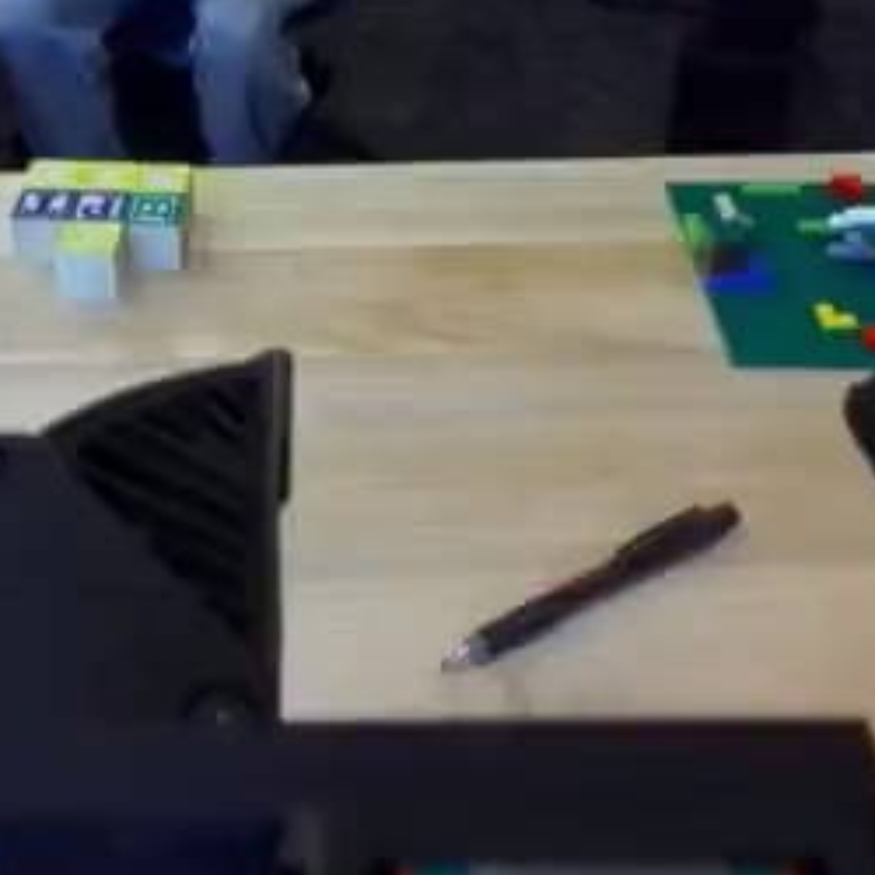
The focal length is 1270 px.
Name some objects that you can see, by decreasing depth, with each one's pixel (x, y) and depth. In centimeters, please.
- toy block: [36, 215]; 66.5 cm
- toy block: [159, 225]; 65.9 cm
- toy block: [85, 257]; 63.9 cm
- black pen: [659, 547]; 50.6 cm

